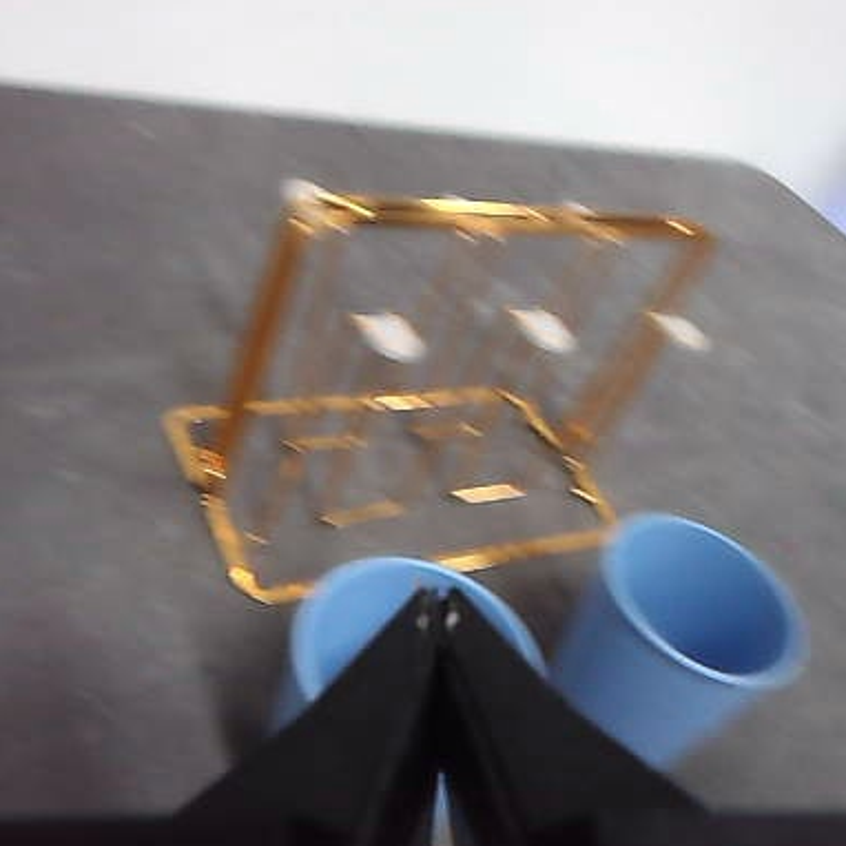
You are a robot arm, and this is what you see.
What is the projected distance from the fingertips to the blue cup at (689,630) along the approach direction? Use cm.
26.5 cm from the fingertips.
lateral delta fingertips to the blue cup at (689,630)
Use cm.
Should be 11.0 cm right.
